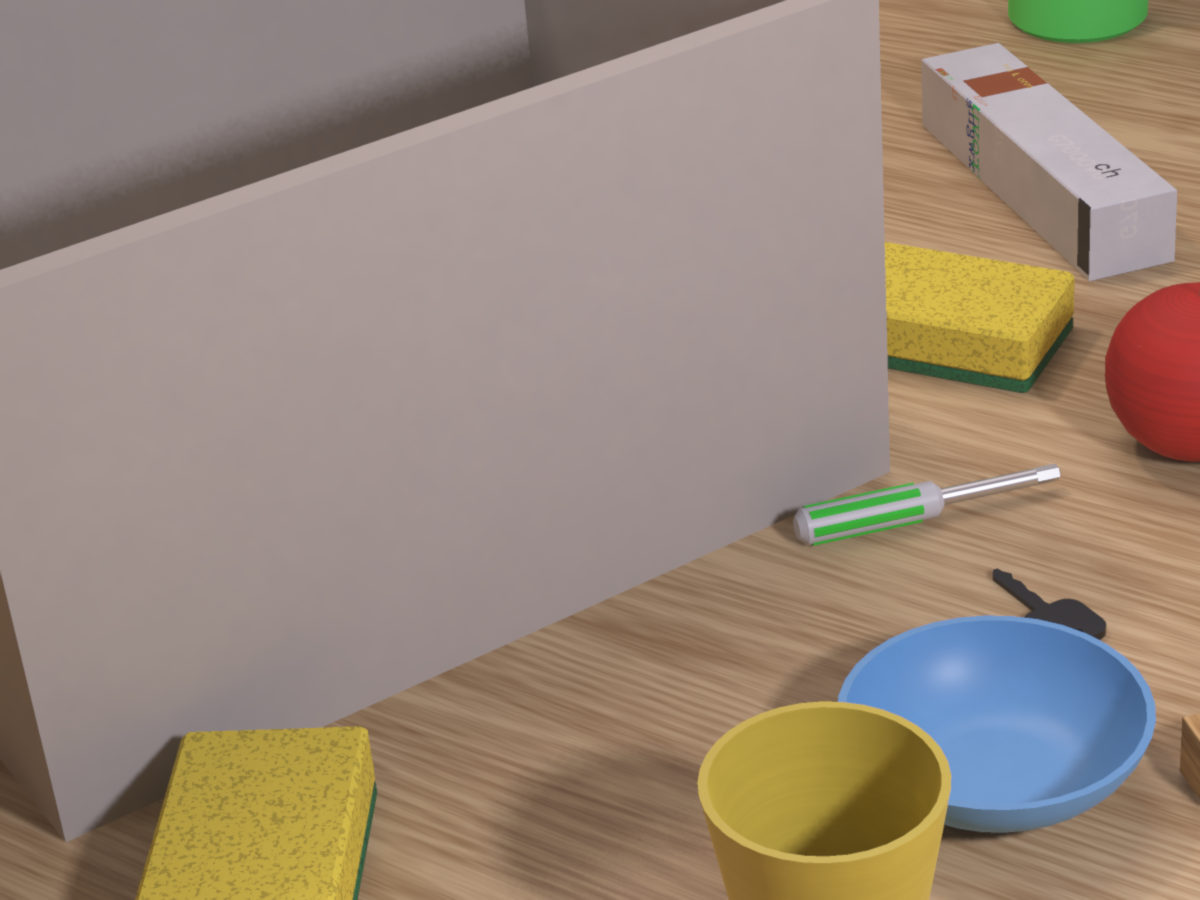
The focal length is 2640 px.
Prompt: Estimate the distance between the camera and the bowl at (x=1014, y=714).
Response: 96.5 cm

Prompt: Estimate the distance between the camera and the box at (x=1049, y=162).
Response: 126.7 cm

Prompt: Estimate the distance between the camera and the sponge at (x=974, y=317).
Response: 116.6 cm

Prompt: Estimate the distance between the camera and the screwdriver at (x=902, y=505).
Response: 107.4 cm

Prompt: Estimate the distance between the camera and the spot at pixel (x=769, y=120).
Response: 100.1 cm

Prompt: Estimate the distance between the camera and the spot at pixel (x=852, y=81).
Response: 101.6 cm

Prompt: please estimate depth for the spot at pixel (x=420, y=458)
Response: 97.3 cm

